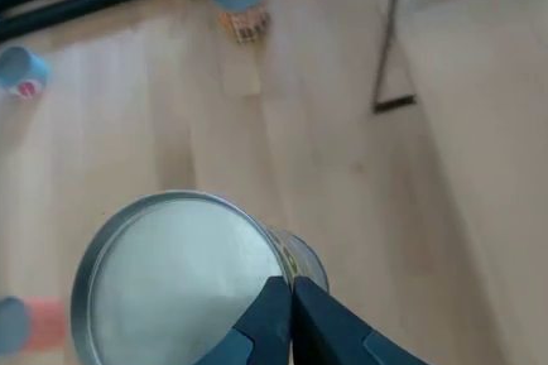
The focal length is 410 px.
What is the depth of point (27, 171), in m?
0.536
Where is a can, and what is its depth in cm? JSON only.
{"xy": [183, 258], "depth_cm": 12.3}
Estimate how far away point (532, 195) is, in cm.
26.3
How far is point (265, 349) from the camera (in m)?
0.066
